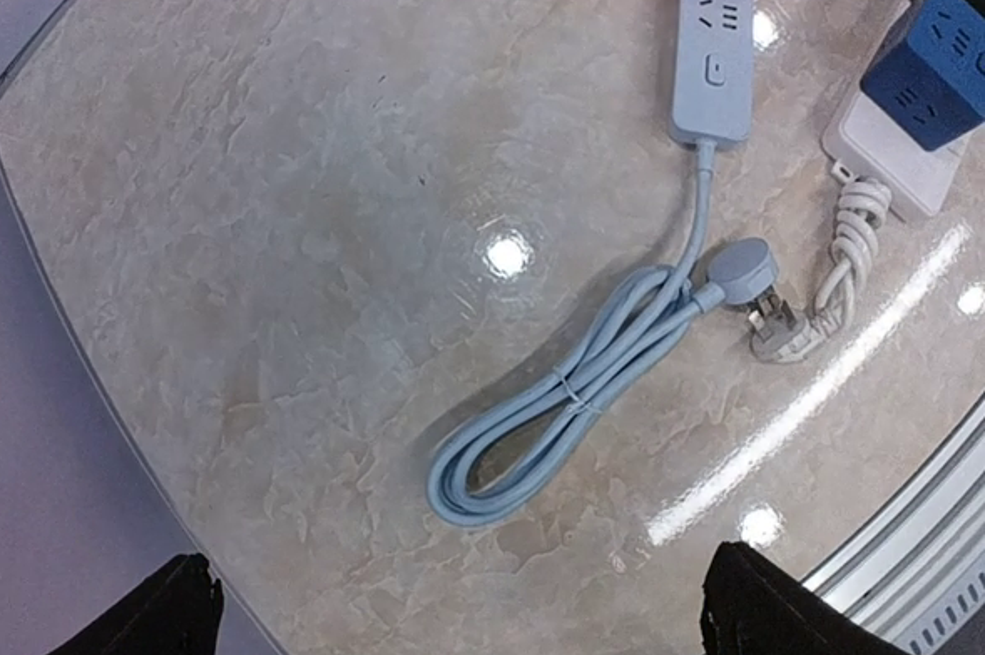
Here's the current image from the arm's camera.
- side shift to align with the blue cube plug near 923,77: Right 22.9 cm.
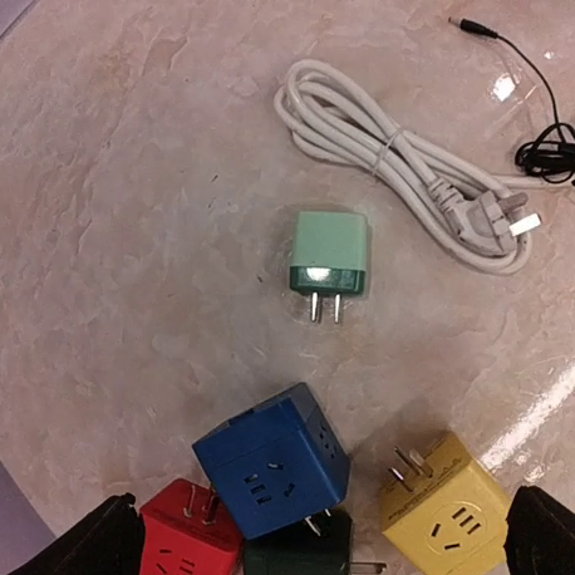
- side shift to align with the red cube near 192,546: Left 6.8 cm.
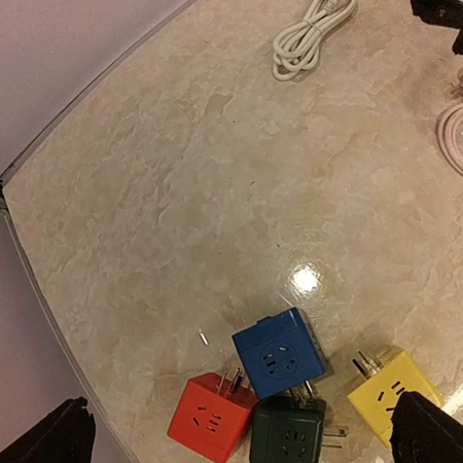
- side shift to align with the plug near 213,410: Left 2.0 cm.
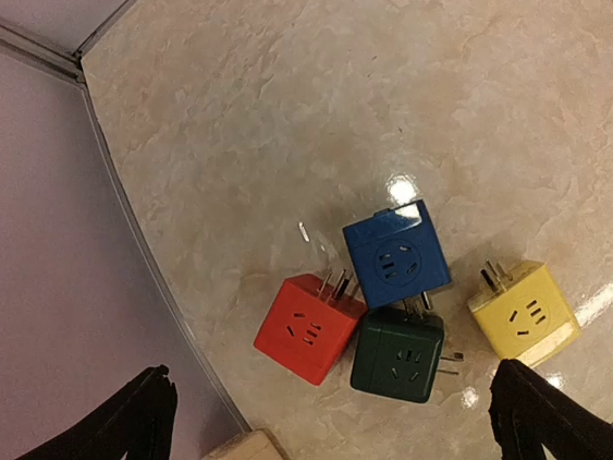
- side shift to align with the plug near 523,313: Right 12.6 cm.
